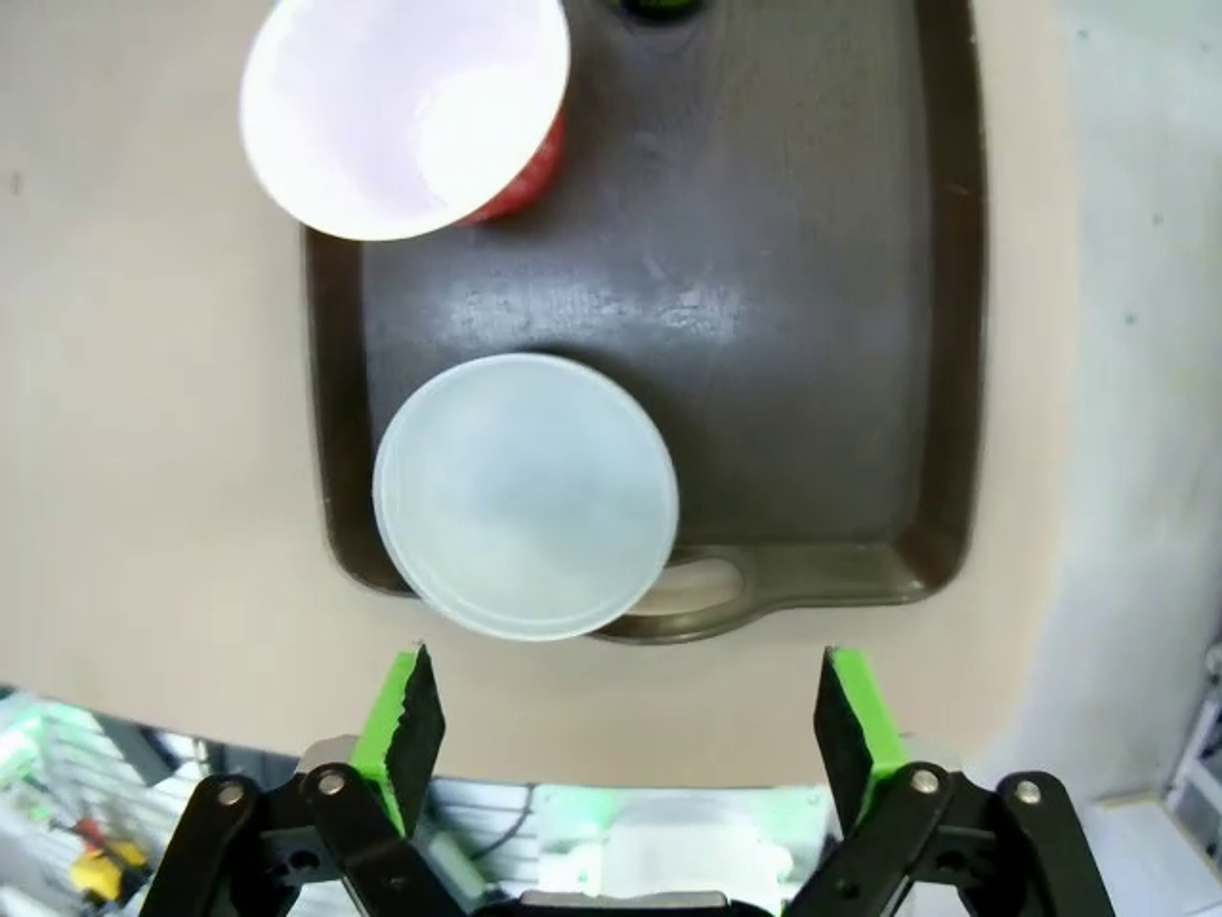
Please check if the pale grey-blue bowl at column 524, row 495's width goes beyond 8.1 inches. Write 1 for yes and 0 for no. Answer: 0
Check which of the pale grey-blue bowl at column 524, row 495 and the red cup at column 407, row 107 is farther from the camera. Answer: pale grey-blue bowl
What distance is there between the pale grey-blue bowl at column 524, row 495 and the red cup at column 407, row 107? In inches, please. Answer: 6.2
